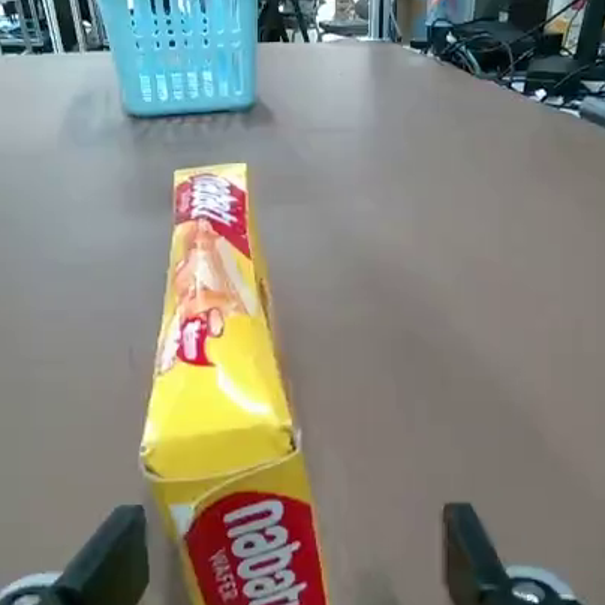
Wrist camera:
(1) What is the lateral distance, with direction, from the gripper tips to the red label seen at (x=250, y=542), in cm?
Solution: 1.1 cm to the left
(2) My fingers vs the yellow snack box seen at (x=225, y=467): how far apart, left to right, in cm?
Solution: 1.4 cm to the left
